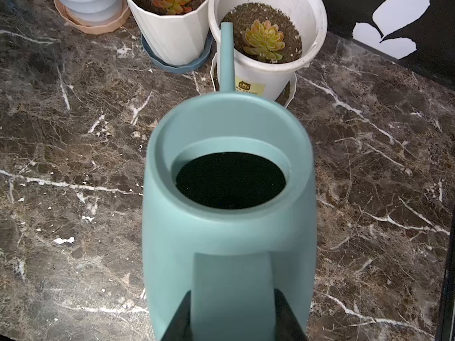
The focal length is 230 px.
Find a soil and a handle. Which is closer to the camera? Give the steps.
Soil: at (250, 11), depth ≈ 36.7 cm
Handle: at (232, 315), depth ≈ 6.8 cm
Depths: 6.8 < 36.7
Answer: handle
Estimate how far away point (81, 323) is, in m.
0.33
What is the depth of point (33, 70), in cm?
40.4
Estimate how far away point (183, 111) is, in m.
0.10
